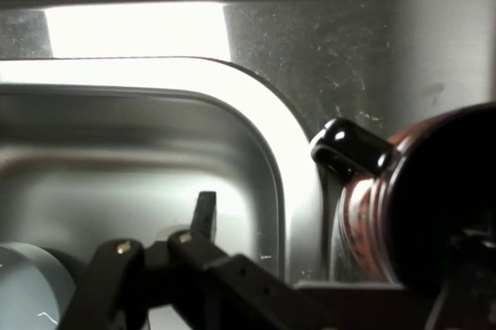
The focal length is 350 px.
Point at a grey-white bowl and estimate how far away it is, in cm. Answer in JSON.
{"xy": [0, 285], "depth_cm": 41.1}
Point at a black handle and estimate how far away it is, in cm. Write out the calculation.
Pixel: (351, 150)
Edges: (318, 134), (381, 171)
Size in pixels = √((381 − 318)² + (171 − 134)²) = 73 px
True size ≈ 3.1 cm
Depth = focal length × true size ÷ size in pixels = 350 × 3.1 ÷ 73 = 14.9 cm
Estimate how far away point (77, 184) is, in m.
0.414
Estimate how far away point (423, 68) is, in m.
0.231
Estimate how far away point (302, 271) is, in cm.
22.5
